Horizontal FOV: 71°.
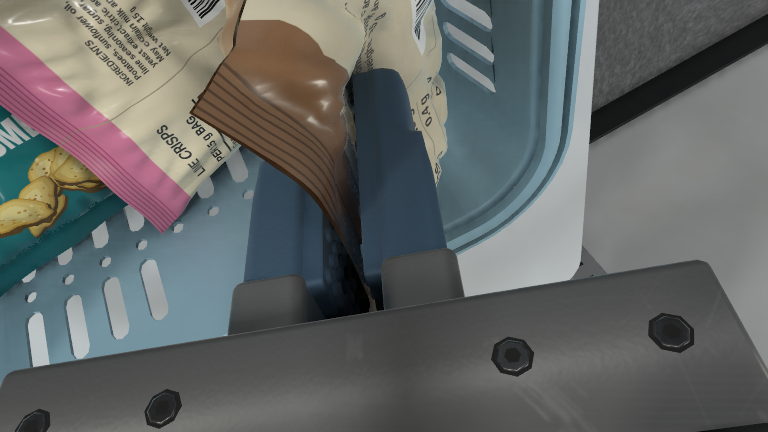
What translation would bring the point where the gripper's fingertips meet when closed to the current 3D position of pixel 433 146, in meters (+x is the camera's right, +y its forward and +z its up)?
(0.021, 0.024, 0.001)

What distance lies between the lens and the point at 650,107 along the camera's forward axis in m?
1.616

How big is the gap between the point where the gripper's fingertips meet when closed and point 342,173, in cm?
4.0

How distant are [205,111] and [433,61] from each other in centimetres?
9.3

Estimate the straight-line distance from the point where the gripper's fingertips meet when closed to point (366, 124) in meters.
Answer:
0.027

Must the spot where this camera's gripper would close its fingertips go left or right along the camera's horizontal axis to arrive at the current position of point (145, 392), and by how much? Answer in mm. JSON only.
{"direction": "left", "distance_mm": 24}

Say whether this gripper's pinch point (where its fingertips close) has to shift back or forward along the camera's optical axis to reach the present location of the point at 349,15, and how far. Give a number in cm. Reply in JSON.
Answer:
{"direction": "back", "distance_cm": 4.2}

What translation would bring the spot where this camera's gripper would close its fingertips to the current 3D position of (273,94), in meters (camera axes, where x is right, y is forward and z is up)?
(-0.009, -0.057, -0.002)

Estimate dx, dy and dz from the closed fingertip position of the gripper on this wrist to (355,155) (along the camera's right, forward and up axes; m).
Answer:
(0.001, -0.021, -0.006)

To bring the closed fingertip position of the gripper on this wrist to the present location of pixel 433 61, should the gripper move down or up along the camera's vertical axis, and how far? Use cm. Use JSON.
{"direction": "up", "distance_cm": 2.3}

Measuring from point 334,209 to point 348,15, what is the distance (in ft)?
0.104

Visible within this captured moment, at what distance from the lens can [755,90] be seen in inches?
61.34

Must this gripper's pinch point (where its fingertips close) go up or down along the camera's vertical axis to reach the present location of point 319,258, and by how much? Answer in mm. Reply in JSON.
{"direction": "down", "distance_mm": 25}

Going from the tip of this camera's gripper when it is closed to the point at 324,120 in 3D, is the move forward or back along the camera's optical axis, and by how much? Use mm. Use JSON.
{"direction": "back", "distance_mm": 51}

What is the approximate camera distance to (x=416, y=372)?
0.063 metres

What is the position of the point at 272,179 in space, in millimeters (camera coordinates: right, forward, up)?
(-20, 98, 7)

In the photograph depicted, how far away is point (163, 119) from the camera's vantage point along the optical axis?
0.626 feet

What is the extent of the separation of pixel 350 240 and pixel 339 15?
0.039 m

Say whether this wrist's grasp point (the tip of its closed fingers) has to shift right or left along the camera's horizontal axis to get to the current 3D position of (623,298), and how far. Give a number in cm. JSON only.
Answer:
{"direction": "right", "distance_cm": 3.5}

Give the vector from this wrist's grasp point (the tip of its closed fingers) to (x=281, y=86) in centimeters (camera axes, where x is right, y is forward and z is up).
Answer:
(-0.8, -5.7, -0.1)
